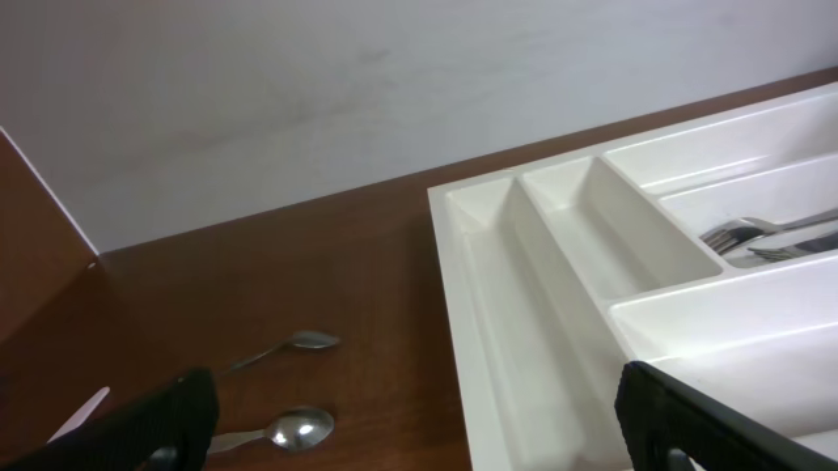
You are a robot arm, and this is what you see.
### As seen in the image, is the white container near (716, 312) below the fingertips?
No.

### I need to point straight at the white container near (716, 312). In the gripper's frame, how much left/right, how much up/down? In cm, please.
18.2 to the right, 8.3 down

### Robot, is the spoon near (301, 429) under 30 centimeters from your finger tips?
Yes.

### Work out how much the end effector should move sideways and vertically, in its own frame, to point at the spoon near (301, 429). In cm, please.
7.9 to the left, 16.7 down

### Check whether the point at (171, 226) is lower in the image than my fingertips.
No.

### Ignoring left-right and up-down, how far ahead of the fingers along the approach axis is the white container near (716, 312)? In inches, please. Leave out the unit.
5.5

